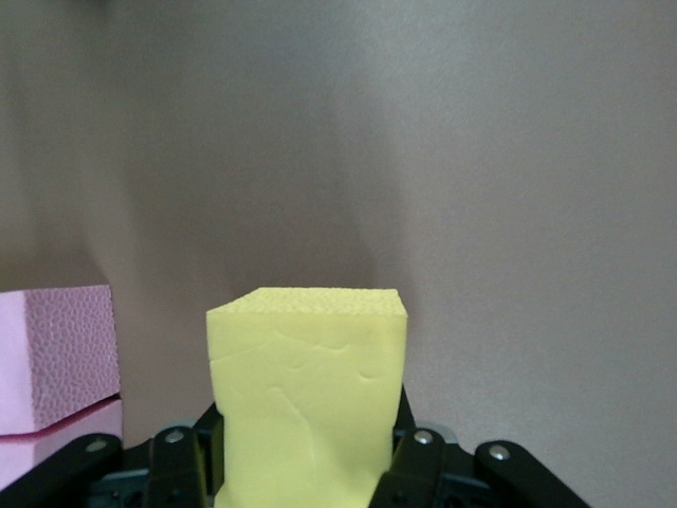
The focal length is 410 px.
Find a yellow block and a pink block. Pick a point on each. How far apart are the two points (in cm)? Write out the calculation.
Yellow block: at (310, 397), depth ≈ 12.0 cm
Pink block: at (56, 355), depth ≈ 18.6 cm
Gap in the image plane ≈ 12.2 cm
Depth gap = 18.6 - 12.0 = 6.6 cm
Distance = sqrt(gap in the image plane^2 + depth gap^2) = sqrt(12.2^2 + 6.6^2) = 13.9 cm
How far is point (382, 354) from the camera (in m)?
0.118
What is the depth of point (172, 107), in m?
0.226
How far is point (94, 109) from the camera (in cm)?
23.1
